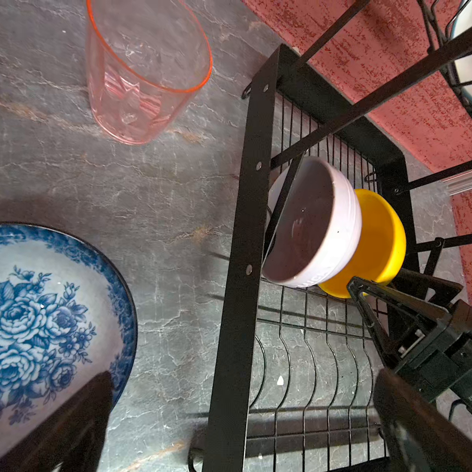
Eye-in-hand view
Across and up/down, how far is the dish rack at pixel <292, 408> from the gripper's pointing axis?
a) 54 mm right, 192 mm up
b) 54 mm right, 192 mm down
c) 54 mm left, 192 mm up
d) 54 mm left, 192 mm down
b) 54 mm right, 192 mm down
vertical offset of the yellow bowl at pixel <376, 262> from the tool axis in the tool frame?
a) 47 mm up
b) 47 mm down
b) 47 mm down
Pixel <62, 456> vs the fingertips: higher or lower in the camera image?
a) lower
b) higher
a) lower
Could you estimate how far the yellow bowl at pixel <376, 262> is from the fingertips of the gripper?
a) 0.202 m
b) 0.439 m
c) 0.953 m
a) 0.202 m
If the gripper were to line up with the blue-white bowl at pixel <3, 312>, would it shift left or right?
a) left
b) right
a) left
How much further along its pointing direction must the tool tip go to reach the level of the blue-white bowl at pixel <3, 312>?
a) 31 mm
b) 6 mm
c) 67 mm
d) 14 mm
c) 67 mm
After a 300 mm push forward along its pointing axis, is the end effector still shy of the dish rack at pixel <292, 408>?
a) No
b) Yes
a) No
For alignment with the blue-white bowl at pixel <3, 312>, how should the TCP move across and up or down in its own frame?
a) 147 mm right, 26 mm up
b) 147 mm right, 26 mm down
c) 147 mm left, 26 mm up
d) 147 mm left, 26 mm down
d) 147 mm left, 26 mm down
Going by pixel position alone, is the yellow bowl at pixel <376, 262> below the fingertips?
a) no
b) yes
a) no
